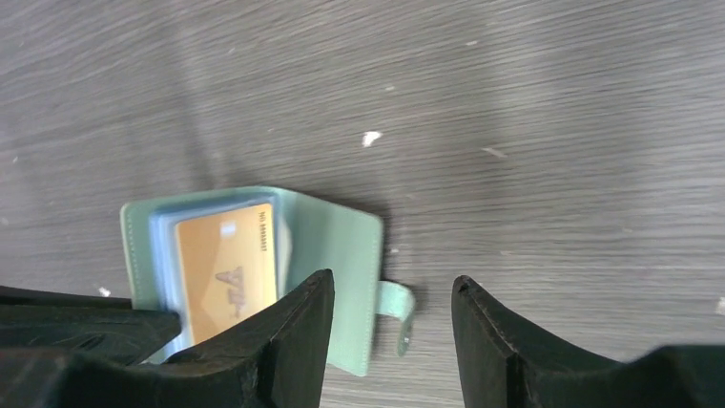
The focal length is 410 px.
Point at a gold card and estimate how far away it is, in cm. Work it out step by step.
Pixel: (226, 241)
Opposite edges: (183, 280), (275, 266)
Apparent size = √((275 − 183)² + (280 − 266)²) = 93 px
True size ≈ 5.3 cm
Depth = focal length × true size / apparent size = 410 × 5.3 / 93 = 23.4 cm
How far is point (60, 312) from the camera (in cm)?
17.8
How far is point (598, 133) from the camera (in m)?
0.18
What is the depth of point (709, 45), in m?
0.16
